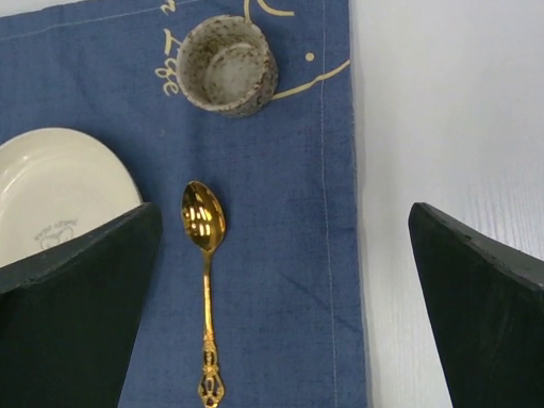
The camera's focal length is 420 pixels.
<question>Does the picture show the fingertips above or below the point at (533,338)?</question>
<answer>above</answer>
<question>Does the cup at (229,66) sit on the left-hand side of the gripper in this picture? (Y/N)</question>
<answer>Y</answer>
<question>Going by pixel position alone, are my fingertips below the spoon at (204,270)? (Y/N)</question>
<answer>N</answer>
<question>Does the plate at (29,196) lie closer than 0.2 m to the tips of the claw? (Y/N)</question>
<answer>N</answer>
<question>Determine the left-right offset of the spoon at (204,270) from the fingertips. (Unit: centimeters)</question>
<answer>6.3 cm to the left</answer>
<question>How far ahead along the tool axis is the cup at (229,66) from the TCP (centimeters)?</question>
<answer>18.9 cm</answer>
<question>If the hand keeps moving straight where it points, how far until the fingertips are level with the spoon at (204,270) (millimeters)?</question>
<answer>55 mm</answer>
